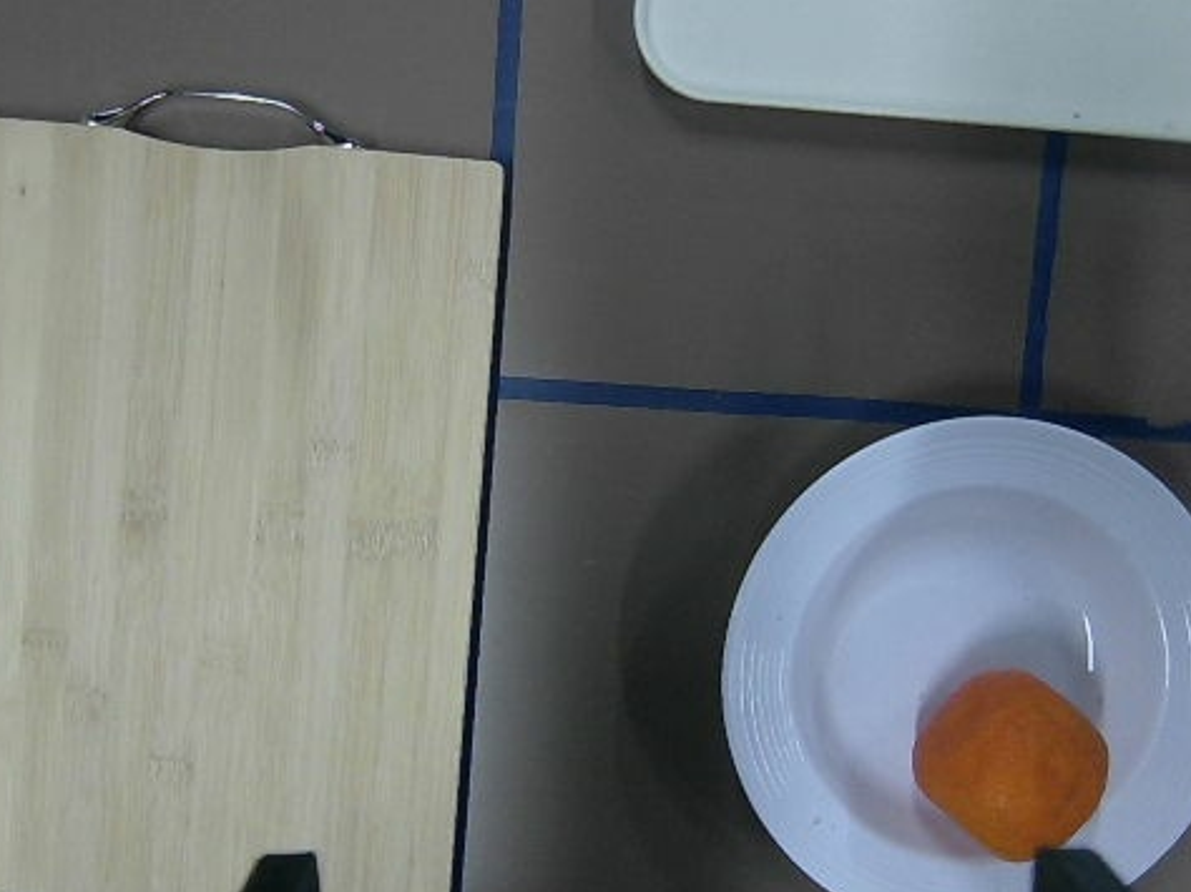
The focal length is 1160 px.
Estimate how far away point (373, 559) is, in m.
0.494
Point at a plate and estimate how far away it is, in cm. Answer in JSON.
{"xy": [973, 546], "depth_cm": 51.5}
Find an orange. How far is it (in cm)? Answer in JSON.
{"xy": [1011, 760], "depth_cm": 46.1}
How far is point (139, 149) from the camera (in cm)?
47.6
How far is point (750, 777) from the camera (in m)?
0.493
